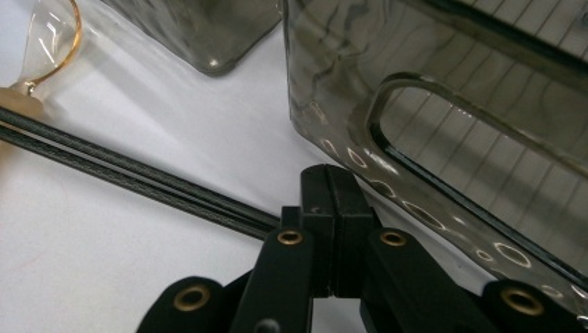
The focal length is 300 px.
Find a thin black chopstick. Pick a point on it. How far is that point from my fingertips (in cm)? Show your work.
Where the fingertips would meet: at (317, 189), depth ≈ 11.2 cm
Thin black chopstick: at (89, 157), depth ≈ 11.5 cm
Forward = object depth - fingertip depth = 11.5 - 11.2 = 0.3 cm
Right of the fingertips ≈ -8.7 cm
Down from the fingertips ≈ -1.2 cm
Straight-line distance = sqrt(forward^2 + right^2 + down^2) = sqrt(0.3^2 + (-8.7)^2 + (-1.2)^2) = 8.8 cm
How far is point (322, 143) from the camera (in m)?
0.114
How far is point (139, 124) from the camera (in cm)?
12.8
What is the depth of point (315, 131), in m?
0.110
